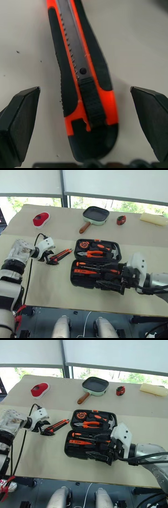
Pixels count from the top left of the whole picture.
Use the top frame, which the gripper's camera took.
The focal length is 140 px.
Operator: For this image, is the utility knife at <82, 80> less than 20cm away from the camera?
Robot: yes
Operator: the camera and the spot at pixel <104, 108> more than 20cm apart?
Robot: no
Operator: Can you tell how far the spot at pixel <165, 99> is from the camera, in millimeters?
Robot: 75mm
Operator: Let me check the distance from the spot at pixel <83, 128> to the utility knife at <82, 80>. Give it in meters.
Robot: 0.032m
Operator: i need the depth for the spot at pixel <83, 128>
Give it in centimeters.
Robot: 9.1cm
